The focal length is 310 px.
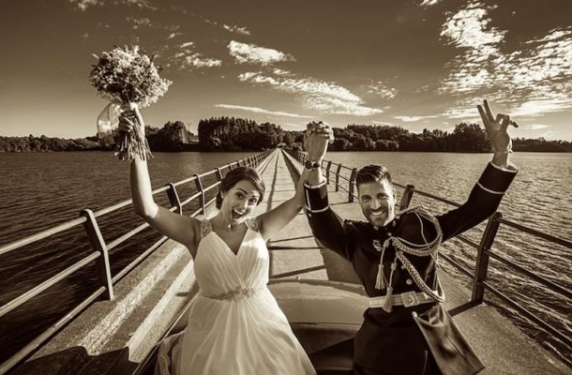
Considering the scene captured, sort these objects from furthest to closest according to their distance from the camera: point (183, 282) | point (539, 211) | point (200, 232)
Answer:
point (539, 211), point (183, 282), point (200, 232)

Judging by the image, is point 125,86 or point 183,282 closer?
point 125,86

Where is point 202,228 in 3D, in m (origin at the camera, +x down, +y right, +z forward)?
(0.30, -0.62, 2.26)

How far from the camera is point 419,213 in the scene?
1.88 metres

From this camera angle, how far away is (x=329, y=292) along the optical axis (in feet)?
8.33

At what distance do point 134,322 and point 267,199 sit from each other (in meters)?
7.92

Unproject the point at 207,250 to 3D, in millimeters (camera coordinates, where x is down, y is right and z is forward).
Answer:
(436, -536, 2108)

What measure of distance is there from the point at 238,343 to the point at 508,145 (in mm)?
1900

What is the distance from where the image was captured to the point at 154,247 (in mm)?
5365

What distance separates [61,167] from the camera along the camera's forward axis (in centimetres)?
7480

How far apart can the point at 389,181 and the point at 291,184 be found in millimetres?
13275

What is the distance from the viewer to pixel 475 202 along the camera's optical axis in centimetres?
172

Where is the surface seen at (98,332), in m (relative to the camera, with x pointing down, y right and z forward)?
(1.48, -1.91, 3.16)

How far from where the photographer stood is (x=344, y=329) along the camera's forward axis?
2.00 metres

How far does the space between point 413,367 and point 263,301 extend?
0.97 metres

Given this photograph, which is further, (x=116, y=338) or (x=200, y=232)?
(x=116, y=338)

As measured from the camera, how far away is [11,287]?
37.4 feet

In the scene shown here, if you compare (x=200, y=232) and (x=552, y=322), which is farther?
(x=552, y=322)

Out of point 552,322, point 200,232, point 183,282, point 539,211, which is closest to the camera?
point 200,232

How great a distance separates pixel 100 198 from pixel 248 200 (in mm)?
32869

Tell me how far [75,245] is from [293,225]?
530 inches

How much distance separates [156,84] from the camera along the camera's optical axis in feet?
7.43

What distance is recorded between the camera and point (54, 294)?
35.4 feet
